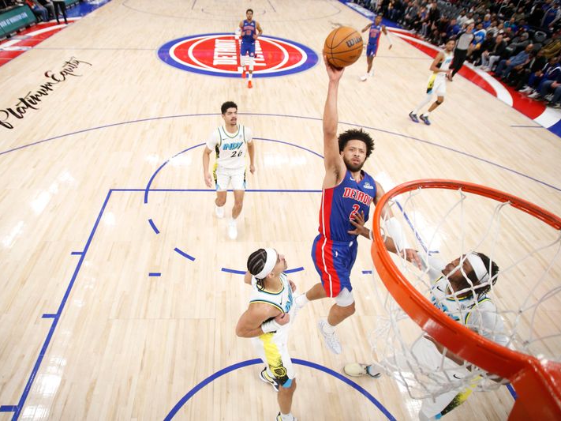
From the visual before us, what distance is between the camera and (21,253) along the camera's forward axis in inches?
173

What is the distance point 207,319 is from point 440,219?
4.01m

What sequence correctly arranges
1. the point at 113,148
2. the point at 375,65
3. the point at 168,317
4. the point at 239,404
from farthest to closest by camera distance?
the point at 375,65 → the point at 113,148 → the point at 168,317 → the point at 239,404

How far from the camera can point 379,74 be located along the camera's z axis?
11477mm

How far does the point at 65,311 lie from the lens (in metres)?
3.75

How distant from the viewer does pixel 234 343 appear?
3.55 m

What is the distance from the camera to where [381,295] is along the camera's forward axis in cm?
431

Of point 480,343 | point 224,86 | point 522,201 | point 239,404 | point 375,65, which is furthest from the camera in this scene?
point 375,65

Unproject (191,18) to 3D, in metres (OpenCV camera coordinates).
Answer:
(-4.38, -9.39, 16.22)

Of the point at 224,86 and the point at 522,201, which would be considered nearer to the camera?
the point at 522,201

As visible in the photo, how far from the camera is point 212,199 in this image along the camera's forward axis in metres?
5.54

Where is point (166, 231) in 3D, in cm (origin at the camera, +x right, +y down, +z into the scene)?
(-167, 31, 485)

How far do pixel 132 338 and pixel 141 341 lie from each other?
0.11m

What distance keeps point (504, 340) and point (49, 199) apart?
6.12 metres

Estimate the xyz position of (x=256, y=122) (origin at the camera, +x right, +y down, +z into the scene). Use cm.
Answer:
(-59, -209, 792)

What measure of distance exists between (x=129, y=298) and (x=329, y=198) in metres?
2.69

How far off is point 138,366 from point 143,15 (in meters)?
17.7

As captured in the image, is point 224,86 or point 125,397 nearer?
point 125,397

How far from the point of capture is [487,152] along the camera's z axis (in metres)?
7.60

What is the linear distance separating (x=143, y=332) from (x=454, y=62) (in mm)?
11720

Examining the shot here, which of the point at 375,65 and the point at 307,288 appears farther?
the point at 375,65

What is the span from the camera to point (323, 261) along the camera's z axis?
3211mm

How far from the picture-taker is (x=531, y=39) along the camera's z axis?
1253cm
